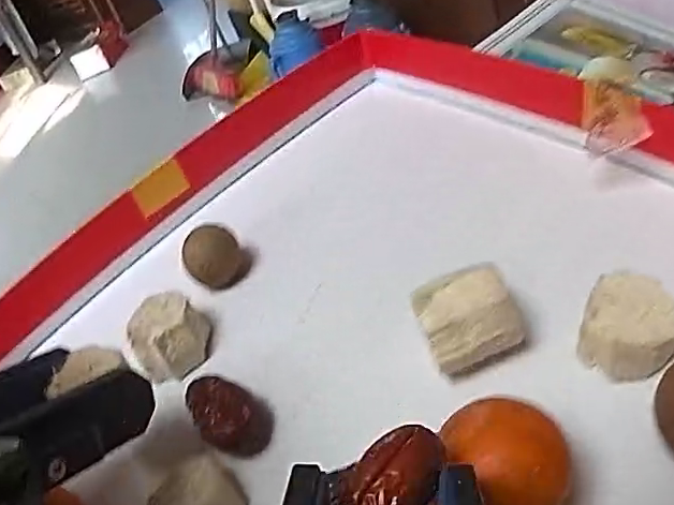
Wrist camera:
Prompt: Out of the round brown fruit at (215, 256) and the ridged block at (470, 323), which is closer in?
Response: The ridged block.

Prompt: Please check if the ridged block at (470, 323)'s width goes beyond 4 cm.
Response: Nope.

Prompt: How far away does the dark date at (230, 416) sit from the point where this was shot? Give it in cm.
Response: About 18.1 cm.

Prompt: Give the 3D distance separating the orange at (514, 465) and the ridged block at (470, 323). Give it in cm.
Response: About 5.0 cm.

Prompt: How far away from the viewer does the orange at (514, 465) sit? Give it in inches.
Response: About 5.2 in.

